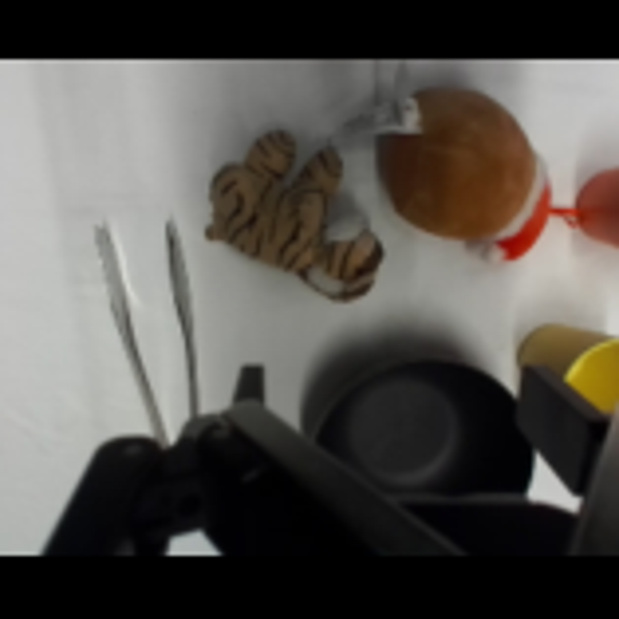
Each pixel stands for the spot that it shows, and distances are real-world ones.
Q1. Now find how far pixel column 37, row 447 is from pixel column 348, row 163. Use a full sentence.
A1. The distance from pixel column 348, row 163 to pixel column 37, row 447 is 35.8 cm.

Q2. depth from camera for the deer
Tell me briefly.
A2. I don't see a deer.

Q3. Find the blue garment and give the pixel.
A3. This photo doesn't show any blue garment.

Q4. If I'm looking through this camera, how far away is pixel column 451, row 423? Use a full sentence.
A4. The estimated depth of pixel column 451, row 423 from the camera is 42.3 cm.

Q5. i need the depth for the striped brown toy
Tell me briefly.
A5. The striped brown toy sits 31.5 cm from the camera.

